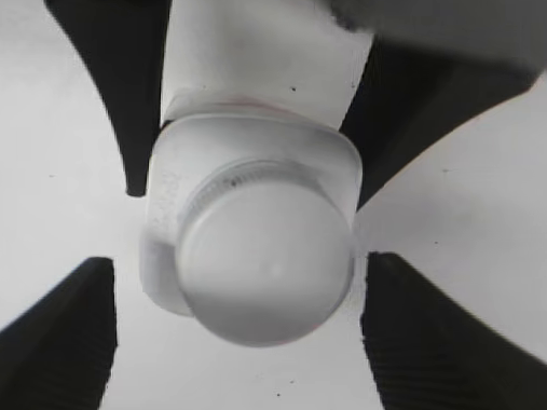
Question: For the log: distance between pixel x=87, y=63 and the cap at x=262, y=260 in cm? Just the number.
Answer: 5.7

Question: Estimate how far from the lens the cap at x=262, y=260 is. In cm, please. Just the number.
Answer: 11.9

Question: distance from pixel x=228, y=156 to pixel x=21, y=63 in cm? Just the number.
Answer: 12.7

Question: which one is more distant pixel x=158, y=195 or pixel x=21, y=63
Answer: pixel x=21, y=63

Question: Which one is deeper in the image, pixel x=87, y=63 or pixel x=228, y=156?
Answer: pixel x=228, y=156

